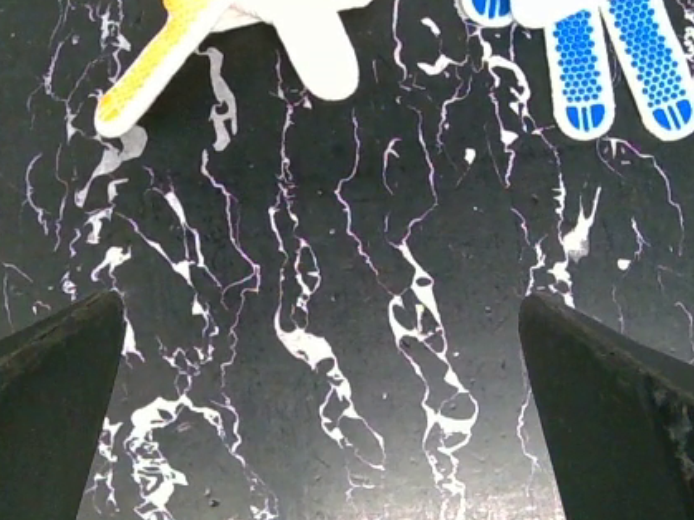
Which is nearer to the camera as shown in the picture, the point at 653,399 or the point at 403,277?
the point at 653,399

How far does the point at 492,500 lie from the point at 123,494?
0.576 ft

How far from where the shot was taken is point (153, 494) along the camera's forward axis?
31.1 cm

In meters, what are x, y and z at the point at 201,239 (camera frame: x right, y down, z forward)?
(-0.071, -0.010, 0.315)

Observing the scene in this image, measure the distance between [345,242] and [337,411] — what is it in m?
0.081

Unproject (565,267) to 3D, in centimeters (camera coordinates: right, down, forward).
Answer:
(10.6, 0.3, 31.8)

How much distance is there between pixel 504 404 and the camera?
12.43 inches

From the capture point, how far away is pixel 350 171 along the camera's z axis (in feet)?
1.042

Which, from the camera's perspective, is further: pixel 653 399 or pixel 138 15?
pixel 138 15

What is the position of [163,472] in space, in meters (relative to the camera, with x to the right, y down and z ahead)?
(-0.088, 0.102, 0.312)

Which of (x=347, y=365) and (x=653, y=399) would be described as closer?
(x=653, y=399)

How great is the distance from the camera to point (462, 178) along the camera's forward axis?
0.319m

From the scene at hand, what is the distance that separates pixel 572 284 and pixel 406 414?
102 mm

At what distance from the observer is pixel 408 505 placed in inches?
12.34

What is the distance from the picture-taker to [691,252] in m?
0.320

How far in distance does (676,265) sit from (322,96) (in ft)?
0.626

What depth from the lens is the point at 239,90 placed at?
12.51 inches

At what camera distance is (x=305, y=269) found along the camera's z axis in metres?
0.316

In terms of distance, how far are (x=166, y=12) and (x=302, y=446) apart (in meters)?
0.225

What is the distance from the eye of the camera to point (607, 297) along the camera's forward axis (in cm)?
31.8

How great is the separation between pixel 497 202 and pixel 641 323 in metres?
0.090
